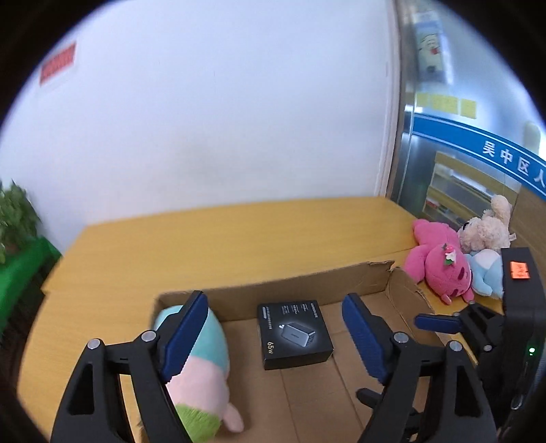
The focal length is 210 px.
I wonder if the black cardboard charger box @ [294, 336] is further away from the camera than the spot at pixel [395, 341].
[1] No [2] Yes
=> 2
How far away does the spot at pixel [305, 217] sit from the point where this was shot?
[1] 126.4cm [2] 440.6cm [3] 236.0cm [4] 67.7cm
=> 4
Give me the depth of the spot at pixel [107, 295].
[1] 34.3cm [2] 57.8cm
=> 1
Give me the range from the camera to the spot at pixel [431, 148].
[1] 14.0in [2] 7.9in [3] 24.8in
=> 3
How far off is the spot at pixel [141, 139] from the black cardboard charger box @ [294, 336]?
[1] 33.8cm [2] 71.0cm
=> 2
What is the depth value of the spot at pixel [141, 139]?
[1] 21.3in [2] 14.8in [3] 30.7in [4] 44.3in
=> 1
